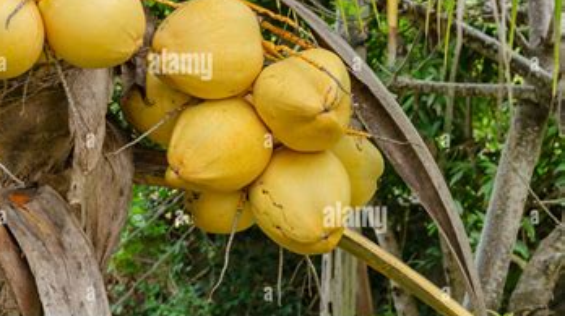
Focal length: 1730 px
the bunch of yellow coconut at (252, 128) breadth: 0.51 m
the bunch of yellow coconut at (252, 128) camera depth: 3.23 m
the shaded leaf at (400, 146) camera depth: 3.40 m
